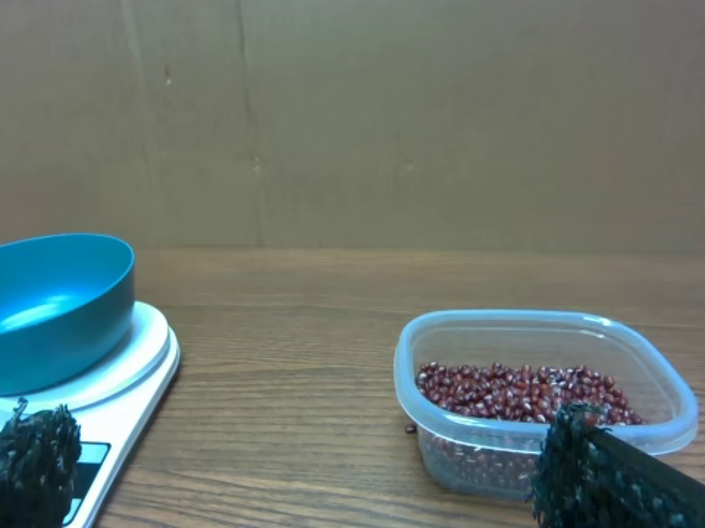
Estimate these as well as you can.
[request] If you guide a person facing the camera toward the bean tub located at x=539, y=396 by clock directions, with 12 straight ahead, is it closer to 3 o'clock or 9 o'clock?
[reply] 9 o'clock
[request] Between saying the blue bowl located at x=11, y=311 is on the photo's right and saying it is on the photo's left, which is accurate, the first or the second?
[reply] the second
